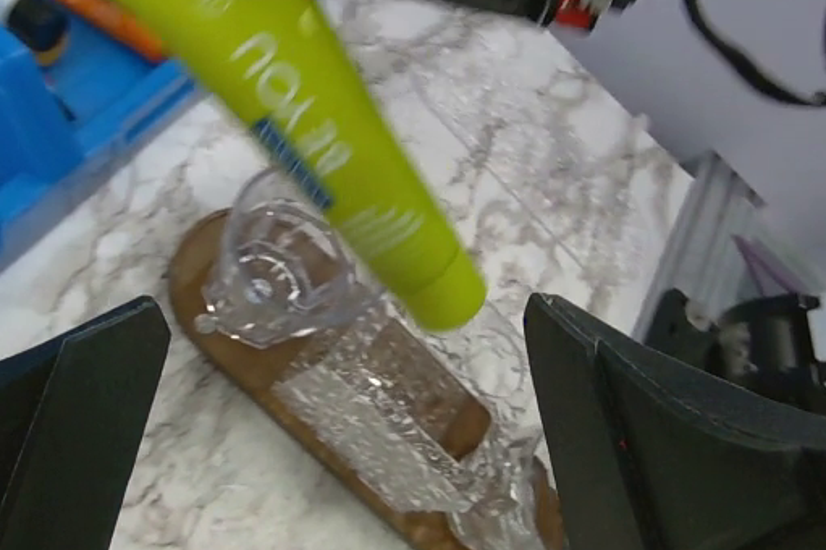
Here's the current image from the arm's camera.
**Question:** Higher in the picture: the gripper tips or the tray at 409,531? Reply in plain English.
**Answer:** In the picture, the gripper tips appear higher than the tray at 409,531.

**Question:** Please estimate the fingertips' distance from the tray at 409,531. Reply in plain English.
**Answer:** Straight-line range from the fingertips to the tray at 409,531: 26.6 centimeters.

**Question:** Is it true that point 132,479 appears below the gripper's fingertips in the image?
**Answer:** Yes.

